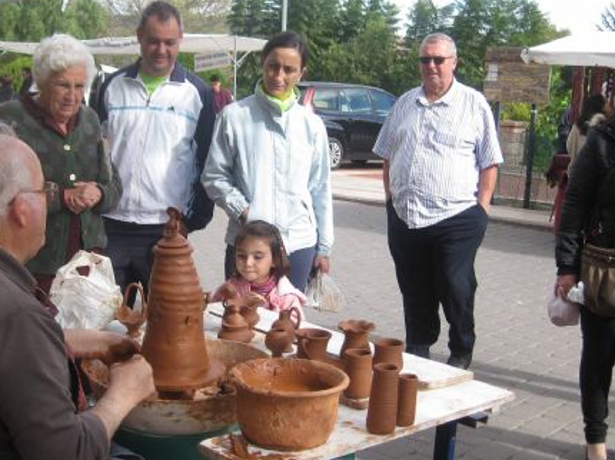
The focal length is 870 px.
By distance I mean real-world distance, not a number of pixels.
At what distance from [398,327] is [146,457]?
3957mm

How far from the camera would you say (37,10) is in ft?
164

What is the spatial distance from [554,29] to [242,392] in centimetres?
4340

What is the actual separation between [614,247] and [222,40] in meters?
14.3

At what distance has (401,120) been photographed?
183 inches

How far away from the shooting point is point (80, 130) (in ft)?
11.9

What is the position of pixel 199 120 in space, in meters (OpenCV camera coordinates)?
(-0.50, -0.50, 4.00)

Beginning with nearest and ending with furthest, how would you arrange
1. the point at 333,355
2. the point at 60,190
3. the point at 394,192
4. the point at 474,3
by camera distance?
the point at 333,355, the point at 60,190, the point at 394,192, the point at 474,3

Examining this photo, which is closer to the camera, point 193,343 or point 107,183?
point 193,343

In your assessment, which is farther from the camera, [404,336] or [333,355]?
[404,336]

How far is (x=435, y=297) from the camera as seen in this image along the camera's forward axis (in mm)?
4670

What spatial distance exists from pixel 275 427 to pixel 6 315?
68cm

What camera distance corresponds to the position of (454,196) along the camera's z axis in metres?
4.42

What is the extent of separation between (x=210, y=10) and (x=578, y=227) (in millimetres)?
34001

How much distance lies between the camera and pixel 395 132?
468cm

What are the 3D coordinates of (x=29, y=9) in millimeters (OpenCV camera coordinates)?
(-16267, -12928, 50310)

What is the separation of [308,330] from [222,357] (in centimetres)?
30

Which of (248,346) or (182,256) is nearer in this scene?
(182,256)

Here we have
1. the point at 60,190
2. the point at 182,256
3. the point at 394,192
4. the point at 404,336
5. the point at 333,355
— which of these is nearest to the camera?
the point at 182,256

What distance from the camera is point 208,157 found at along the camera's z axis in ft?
12.8

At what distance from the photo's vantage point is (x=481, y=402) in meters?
2.52

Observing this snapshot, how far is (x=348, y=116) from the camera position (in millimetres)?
17604

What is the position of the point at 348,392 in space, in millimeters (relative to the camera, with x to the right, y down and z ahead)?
(115, 457, 2438)
